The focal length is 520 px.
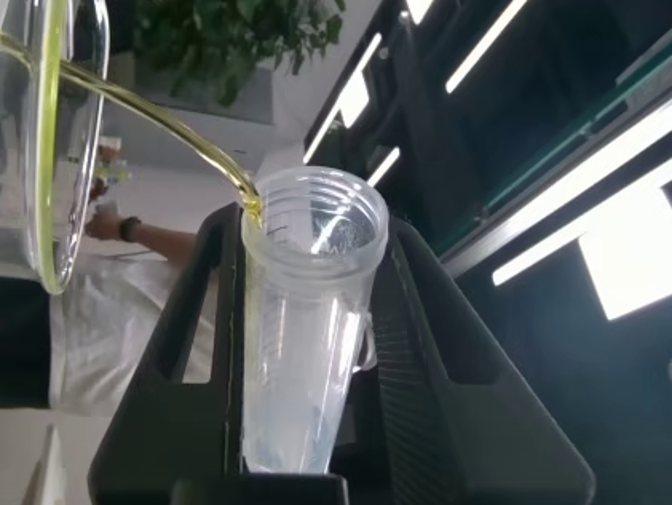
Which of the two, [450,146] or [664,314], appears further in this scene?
[450,146]

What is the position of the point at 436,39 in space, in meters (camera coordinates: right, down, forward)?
(0.800, -1.729, 4.329)

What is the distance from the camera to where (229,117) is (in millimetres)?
3269

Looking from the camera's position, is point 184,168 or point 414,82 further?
point 414,82

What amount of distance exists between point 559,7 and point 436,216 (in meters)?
1.636

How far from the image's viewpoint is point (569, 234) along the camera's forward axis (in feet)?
10.676

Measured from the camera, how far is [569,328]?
3479mm

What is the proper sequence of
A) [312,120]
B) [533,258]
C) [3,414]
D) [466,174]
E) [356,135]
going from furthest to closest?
1. [356,135]
2. [312,120]
3. [466,174]
4. [533,258]
5. [3,414]

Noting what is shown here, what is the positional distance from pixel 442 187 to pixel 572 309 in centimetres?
133.5

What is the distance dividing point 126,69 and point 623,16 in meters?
2.715

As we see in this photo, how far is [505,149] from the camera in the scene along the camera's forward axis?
3798mm

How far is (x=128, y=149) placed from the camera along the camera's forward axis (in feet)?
11.184

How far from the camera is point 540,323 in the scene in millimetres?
3666

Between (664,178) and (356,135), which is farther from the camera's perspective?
(356,135)

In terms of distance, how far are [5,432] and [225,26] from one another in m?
2.497

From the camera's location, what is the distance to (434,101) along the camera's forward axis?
434.7cm

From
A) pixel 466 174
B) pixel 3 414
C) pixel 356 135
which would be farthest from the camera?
pixel 356 135

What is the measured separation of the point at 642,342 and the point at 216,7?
292.8 centimetres

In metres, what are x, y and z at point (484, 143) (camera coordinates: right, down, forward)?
(1.066, -0.799, 3.954)

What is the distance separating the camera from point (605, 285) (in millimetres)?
3028

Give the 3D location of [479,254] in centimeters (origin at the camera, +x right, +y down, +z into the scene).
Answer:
(99.5, 1.6, 381.9)

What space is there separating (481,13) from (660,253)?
2113 millimetres

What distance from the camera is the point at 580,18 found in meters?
3.310
